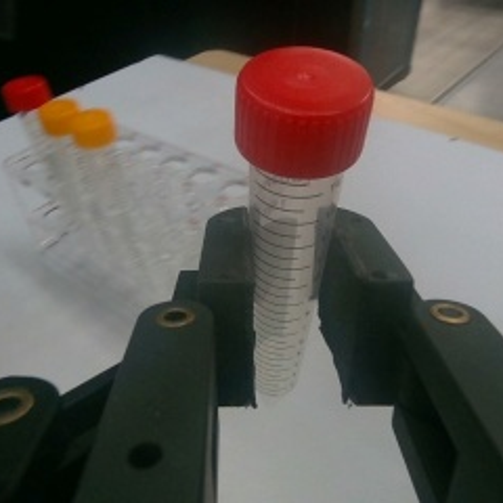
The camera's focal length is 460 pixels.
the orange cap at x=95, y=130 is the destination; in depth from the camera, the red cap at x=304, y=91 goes farther
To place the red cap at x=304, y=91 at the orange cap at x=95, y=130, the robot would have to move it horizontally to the left in the image.
